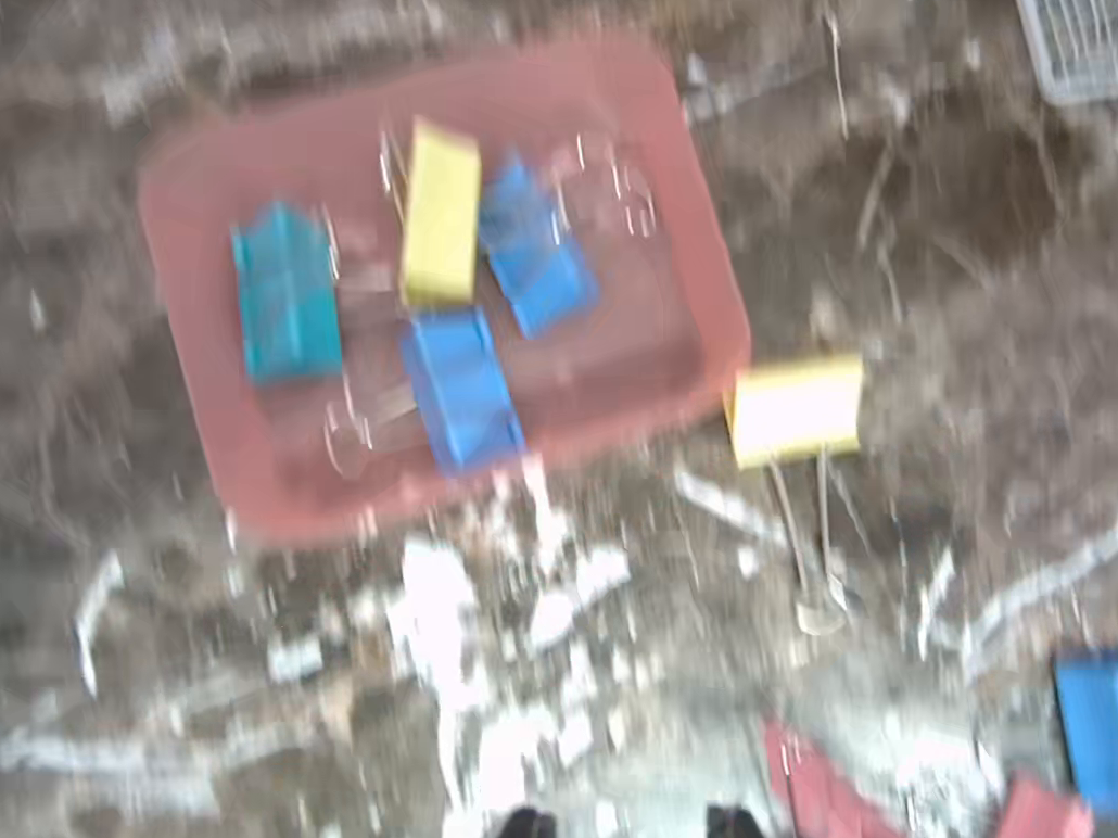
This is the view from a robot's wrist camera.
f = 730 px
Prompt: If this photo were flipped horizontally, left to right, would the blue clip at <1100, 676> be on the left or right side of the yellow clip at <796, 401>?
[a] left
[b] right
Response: [a] left

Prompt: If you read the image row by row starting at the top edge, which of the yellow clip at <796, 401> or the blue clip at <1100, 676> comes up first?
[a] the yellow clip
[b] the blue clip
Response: [a] the yellow clip

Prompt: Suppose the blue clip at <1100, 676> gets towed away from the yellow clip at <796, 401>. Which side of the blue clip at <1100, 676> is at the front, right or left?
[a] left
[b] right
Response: [b] right

